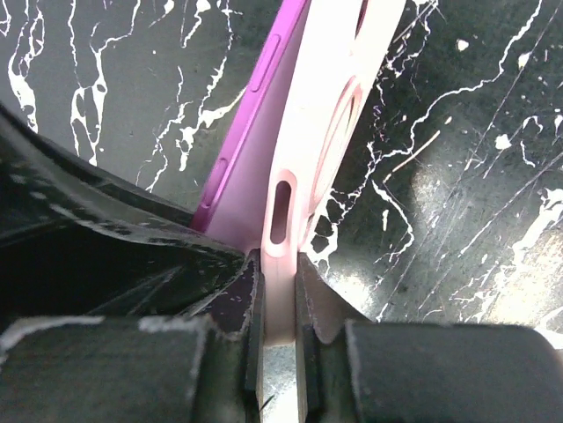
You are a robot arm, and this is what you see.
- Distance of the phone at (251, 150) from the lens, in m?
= 0.108
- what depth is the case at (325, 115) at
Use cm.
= 9.9
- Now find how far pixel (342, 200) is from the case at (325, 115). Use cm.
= 9.0
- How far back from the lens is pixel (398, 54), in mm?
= 165
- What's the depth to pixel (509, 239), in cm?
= 16.6
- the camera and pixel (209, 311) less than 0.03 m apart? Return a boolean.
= false
